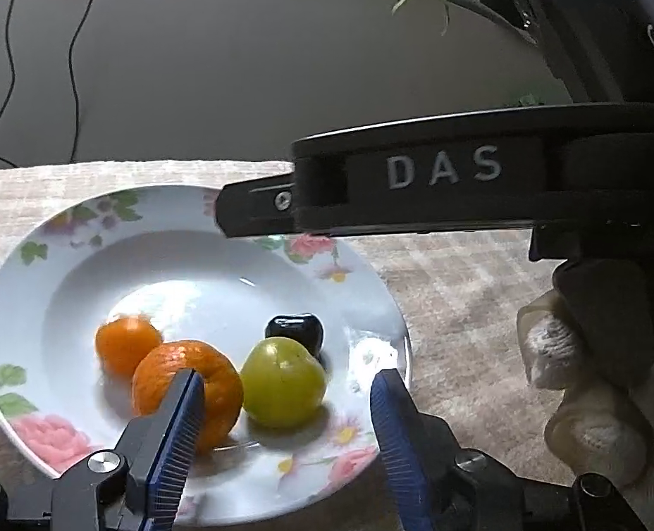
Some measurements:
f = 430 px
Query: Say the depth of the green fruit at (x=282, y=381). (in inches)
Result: 5.8 in.
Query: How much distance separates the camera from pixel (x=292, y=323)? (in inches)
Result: 7.1 in.
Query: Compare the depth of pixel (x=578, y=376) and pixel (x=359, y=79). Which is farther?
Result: Pixel (x=359, y=79).
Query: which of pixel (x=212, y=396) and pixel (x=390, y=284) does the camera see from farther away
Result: Pixel (x=390, y=284).
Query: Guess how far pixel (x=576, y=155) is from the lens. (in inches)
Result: 2.5 in.
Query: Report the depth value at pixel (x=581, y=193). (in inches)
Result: 2.4 in.
